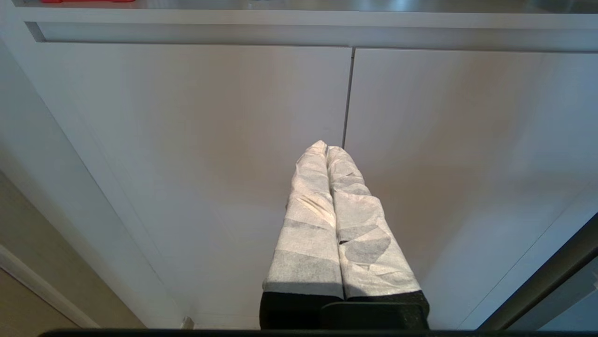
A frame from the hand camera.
- Compute the depth of the spot at (524, 18) in camera coordinates.
- 38.8 centimetres
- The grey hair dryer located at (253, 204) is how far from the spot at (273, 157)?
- I can't find the grey hair dryer in this picture.
- is the spot at (266, 86) closer than 20 centimetres to the camera
(Y/N)
- N
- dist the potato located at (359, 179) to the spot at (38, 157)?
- I don't see any potato in this image.
- At which pixel can you see any beige cabinet doors, and how far away, in cm?
- (233, 140), 53.9 centimetres
